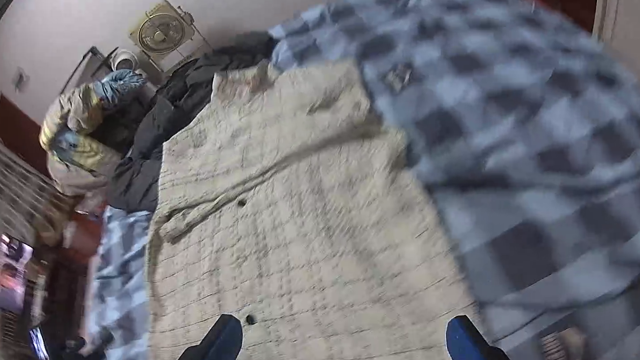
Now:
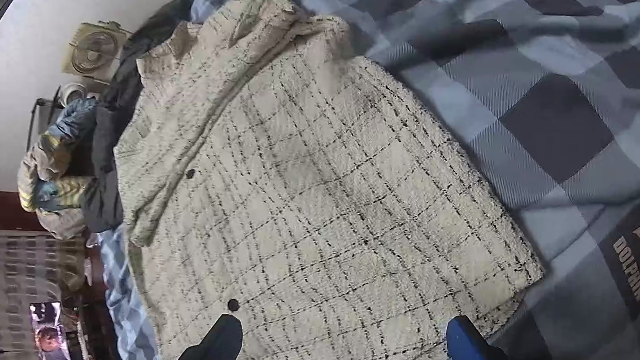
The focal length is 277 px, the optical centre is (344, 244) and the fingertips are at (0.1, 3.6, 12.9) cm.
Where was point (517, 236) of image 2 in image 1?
[476, 319]
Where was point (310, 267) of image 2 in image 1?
[329, 308]
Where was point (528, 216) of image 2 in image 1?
[489, 308]
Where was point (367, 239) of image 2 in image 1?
[378, 300]
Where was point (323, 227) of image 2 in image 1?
[349, 283]
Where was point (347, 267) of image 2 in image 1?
[358, 315]
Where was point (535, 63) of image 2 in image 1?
[521, 209]
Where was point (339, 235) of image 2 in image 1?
[359, 291]
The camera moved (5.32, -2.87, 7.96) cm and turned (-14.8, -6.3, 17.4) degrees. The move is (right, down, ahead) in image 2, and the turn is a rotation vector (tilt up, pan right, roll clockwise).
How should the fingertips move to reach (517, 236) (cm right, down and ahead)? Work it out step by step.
In image 1: (476, 319)
Lens distortion: too large to triangulate
Estimated depth ≈ 15.4 cm
Right of the camera ≈ 11.2 cm
Down from the camera ≈ -0.5 cm
From the fingertips = (right, down, depth) − fingertips = (11.2, -0.5, 15.4) − (0.1, 3.6, 12.9) = (11.1, -4.1, 2.5) cm
Is that point where the fingertips would close? no
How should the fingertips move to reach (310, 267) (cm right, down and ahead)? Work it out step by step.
In image 1: (329, 308)
Lens distortion: small
Without the rotation = (329, 308) rotated by (14.8, 6.3, -17.4) degrees = (368, 233)
Shift in x = 368 − 310 = 58 px
Pixels from centre = 368 − 344 = 24 px
Depth = (focal length × move right − pixels from centre × move ahead) ÷ shift = (277 × 5.32 − 24 × 7.96) ÷ 58 = (1473.64 − 191.04) ÷ 58 = 1282.6 ÷ 58 = 22.1 cm
Right of the camera = (x − centre x) × depth ÷ focal length = (310 − 344) × 22.1 ÷ 277 = -2.7 cm
Down from the camera = (y − centre y) × depth ÷ focal length = (267 − 244) × 22.1 ÷ 277 = 1.8 cm
From the fingertips = (right, down, depth) − fingertips = (-2.7, 1.8, 22.1) − (0.1, 3.6, 12.9) = (-2.8, -1.8, 9.2) cm
Is that point where the fingertips would close? no
